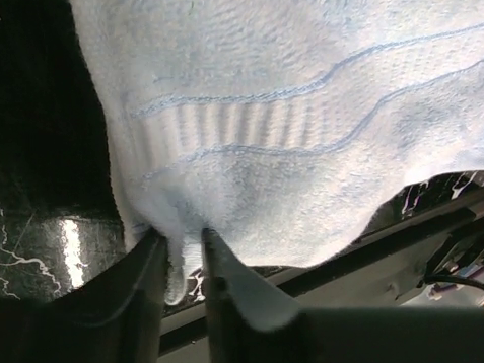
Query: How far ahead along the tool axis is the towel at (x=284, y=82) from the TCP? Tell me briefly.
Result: Something like 2.8cm.
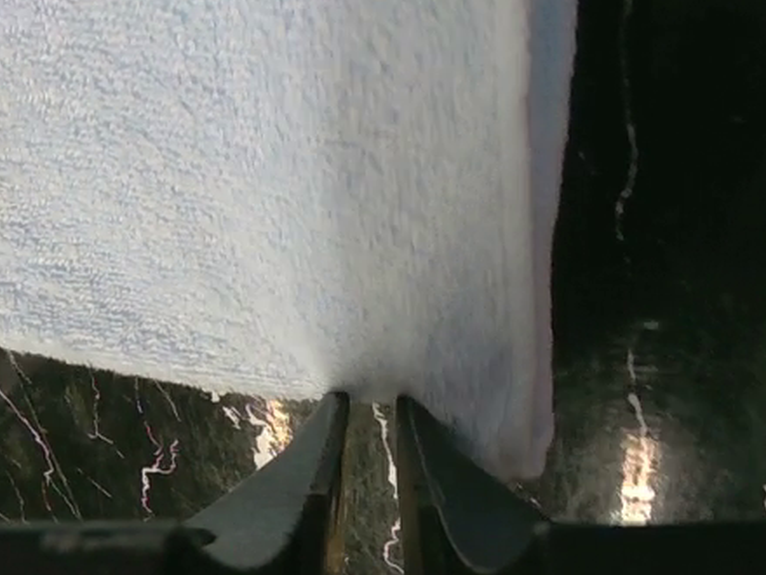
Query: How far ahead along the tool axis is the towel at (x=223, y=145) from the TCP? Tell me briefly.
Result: Something like 2.9cm.
